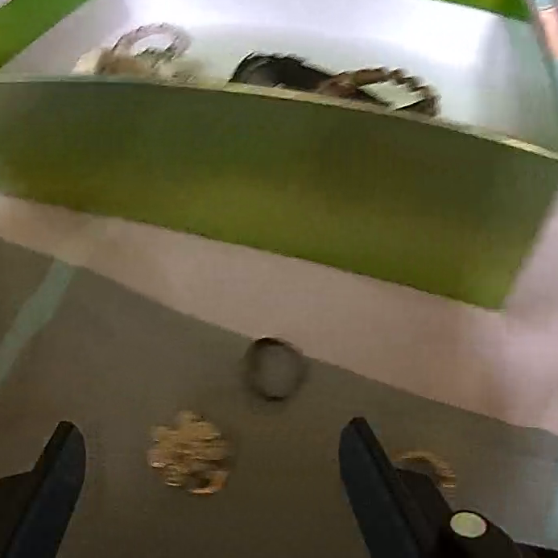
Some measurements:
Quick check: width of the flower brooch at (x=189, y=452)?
Maybe 2.6 cm.
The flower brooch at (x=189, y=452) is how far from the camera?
It's 14.1 cm away.
